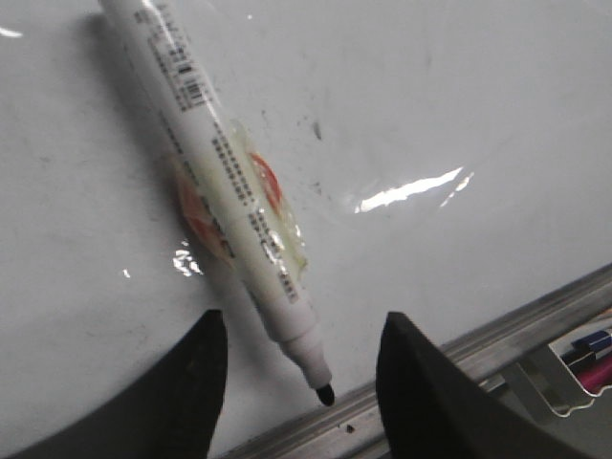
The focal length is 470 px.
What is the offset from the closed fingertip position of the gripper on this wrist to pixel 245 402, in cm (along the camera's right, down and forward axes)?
(-1.9, 2.8, 3.4)

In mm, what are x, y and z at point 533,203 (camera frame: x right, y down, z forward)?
(104, -3, 217)

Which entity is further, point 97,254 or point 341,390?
point 341,390

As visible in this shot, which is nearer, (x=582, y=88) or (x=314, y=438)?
(x=314, y=438)

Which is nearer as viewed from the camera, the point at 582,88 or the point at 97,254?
the point at 97,254

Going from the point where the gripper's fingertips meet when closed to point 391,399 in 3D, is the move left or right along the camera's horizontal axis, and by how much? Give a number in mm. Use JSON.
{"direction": "right", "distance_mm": 19}

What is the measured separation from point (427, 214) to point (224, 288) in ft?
0.285

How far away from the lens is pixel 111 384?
132 millimetres

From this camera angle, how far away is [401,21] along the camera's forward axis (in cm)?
18.1

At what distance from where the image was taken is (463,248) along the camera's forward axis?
19.6cm

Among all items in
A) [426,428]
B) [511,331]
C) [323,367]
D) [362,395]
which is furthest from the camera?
[511,331]

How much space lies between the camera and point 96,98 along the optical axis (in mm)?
130

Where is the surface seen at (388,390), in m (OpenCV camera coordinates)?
(0.019, 0.041, 0.108)

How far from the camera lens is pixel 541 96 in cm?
22.0

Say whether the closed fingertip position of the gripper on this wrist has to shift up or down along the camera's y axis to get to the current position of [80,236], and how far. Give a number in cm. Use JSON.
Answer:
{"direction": "up", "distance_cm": 2.6}

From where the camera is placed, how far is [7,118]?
0.120m

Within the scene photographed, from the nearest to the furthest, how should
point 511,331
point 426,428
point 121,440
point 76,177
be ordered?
point 121,440, point 426,428, point 76,177, point 511,331

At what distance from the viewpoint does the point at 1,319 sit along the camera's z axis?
0.392ft

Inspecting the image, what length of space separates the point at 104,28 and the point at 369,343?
133 millimetres

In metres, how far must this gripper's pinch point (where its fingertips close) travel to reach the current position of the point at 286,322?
0.018

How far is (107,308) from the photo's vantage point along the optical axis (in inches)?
5.15

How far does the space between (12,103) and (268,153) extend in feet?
0.232

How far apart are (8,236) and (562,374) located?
0.415 metres

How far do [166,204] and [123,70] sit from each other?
3.9cm

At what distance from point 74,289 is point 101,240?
14 millimetres

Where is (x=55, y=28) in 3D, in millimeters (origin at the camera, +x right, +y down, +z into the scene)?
(-66, -48, 126)

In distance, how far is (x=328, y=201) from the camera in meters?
0.165
